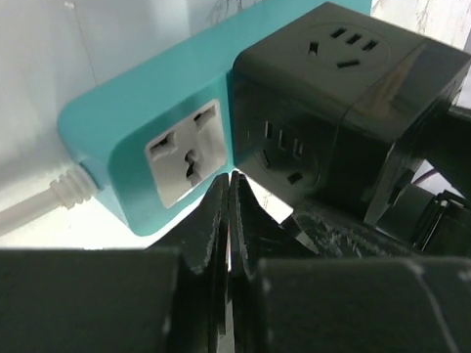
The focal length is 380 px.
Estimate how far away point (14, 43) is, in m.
0.11
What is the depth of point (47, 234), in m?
0.15
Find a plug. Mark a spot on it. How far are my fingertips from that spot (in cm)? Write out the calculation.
Where the fingertips would meet: pixel (229, 183), depth ~ 14.9 cm
Plug: pixel (337, 94), depth ~ 12.0 cm
Forward = object depth - fingertip depth = 12.0 - 14.9 = -2.9 cm
Right of the fingertips ~ 3.4 cm
Down from the fingertips ~ -3.1 cm
Total distance = sqrt(forward**2 + right**2 + down**2) = sqrt((-2.9)**2 + 3.4**2 + (-3.1)**2) = 5.4 cm
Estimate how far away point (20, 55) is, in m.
0.11
